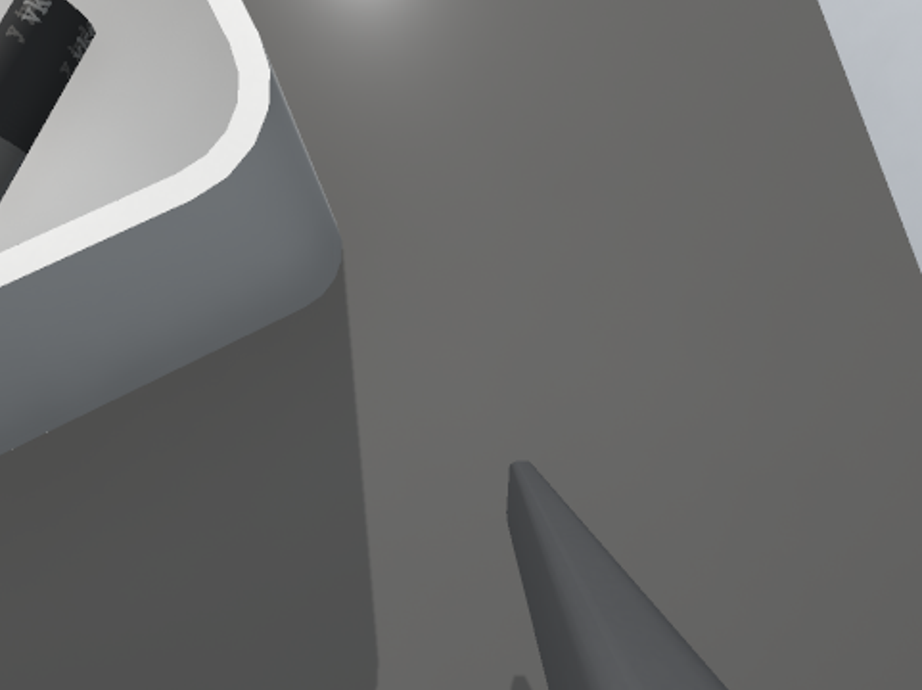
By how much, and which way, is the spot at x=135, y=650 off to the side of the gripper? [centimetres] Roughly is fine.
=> left: 3 centimetres
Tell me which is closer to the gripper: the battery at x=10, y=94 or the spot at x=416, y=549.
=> the spot at x=416, y=549
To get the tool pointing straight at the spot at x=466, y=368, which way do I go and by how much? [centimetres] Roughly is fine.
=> right: 4 centimetres, up: 1 centimetre
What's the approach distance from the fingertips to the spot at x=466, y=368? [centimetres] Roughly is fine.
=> 4 centimetres
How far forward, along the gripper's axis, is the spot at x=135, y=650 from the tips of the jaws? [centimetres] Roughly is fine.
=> 1 centimetre
